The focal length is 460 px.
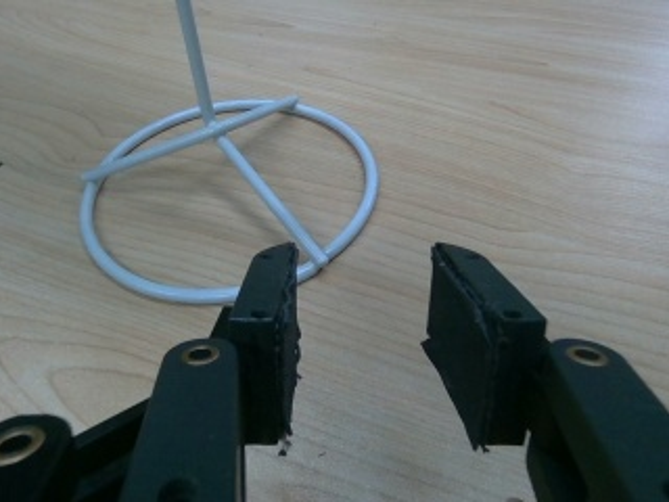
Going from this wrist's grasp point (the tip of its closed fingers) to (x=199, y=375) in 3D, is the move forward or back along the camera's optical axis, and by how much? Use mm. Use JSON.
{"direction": "back", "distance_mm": 48}

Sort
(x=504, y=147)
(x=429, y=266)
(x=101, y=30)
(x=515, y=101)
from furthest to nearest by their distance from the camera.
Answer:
(x=101, y=30)
(x=515, y=101)
(x=504, y=147)
(x=429, y=266)

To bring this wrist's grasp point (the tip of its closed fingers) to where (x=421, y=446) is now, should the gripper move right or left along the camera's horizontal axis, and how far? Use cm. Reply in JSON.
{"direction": "right", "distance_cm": 1.9}

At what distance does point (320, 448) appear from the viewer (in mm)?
135

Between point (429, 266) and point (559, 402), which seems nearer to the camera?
point (559, 402)

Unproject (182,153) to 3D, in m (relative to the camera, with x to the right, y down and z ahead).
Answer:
(-0.077, -0.049, 0.229)

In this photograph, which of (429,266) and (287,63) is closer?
(429,266)

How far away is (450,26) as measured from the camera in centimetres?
31.9

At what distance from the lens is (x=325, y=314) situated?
0.17 meters

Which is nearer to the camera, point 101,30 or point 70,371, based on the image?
point 70,371

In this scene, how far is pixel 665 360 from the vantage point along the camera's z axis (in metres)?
0.15

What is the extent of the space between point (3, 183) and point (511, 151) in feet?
0.82

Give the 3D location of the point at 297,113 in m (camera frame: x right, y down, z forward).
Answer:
(-0.020, -0.075, 0.250)

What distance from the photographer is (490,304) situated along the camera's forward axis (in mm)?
77

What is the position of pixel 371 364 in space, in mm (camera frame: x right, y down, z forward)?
(12, 38, 153)

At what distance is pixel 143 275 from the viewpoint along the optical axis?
0.589ft

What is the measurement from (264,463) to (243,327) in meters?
0.08

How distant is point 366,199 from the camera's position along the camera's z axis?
0.20m

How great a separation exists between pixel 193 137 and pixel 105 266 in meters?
0.07

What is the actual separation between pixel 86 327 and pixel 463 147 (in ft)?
0.61

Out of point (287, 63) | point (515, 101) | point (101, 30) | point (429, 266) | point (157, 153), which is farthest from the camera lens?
point (101, 30)

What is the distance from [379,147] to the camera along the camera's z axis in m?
0.23

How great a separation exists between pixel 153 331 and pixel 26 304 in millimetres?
55

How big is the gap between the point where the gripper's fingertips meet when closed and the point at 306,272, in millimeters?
65

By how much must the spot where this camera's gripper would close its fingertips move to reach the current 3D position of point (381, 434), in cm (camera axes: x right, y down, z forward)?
(0.8, 4.9, 2.5)

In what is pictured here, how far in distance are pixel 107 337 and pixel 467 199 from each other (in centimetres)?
15.6

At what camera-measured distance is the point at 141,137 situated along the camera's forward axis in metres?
0.24
